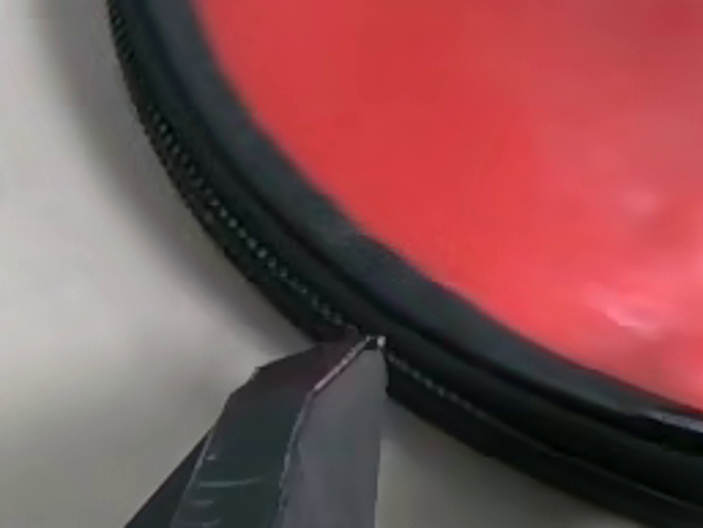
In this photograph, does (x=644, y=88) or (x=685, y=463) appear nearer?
(x=685, y=463)

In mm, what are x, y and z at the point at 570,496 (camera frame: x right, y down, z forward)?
(25, 27, 121)

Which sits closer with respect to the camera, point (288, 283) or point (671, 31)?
point (288, 283)

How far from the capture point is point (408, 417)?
0.13m

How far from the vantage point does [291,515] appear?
73 mm

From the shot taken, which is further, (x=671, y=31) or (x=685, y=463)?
(x=671, y=31)

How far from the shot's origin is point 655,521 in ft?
0.38

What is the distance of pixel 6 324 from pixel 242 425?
5.0 cm

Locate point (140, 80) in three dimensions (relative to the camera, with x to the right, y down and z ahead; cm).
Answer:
(-2.4, -2.1, 13.1)

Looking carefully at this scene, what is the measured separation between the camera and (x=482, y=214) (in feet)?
0.42

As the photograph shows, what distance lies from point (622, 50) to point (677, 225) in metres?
0.03

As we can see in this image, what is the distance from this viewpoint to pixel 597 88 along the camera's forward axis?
0.474ft

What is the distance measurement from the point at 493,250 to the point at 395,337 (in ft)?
0.06

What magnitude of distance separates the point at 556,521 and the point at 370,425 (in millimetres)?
28

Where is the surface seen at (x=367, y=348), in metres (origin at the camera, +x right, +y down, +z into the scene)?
(0.002, 0.009, 0.109)

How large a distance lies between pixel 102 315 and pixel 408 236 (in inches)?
1.36

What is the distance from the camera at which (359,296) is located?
0.12 meters

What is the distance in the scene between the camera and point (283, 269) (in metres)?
0.12

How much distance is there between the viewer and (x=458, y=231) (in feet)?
0.41

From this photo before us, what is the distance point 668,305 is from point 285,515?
0.07m

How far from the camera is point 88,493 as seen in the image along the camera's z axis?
0.11 metres
